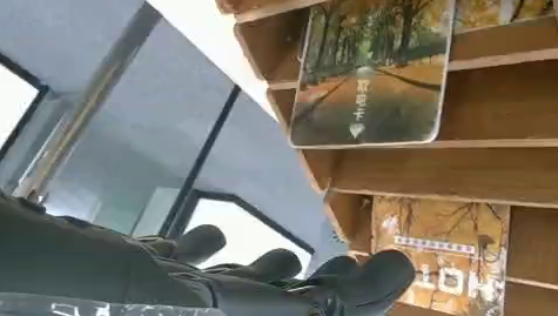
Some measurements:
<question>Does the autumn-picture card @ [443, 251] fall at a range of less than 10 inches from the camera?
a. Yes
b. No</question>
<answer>a.</answer>
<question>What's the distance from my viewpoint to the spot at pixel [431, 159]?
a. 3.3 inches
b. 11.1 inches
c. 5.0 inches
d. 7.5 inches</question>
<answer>c.</answer>
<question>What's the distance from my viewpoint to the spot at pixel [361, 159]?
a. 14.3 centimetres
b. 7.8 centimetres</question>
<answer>a.</answer>
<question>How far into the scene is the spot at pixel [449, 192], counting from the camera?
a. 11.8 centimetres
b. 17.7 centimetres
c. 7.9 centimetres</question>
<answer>a.</answer>
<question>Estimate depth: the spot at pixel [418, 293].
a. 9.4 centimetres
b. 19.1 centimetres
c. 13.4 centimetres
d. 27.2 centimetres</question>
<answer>c.</answer>
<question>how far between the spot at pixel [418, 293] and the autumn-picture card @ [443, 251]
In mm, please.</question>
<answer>14 millimetres</answer>
